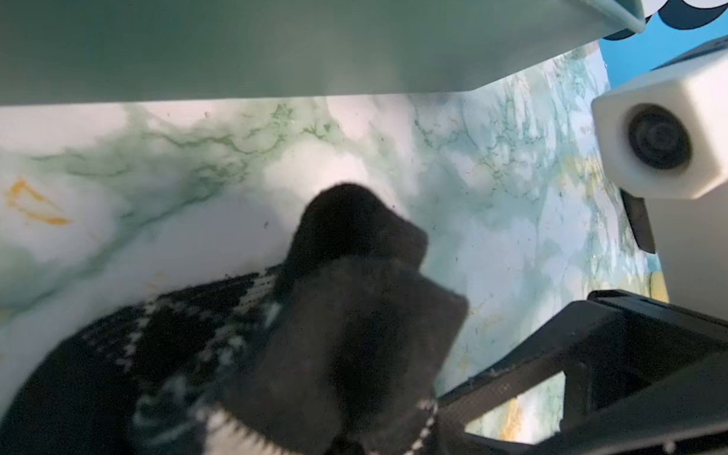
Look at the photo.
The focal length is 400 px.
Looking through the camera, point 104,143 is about nine centimetres away.
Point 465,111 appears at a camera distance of twenty-three centimetres.
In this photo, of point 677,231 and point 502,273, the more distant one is point 502,273.
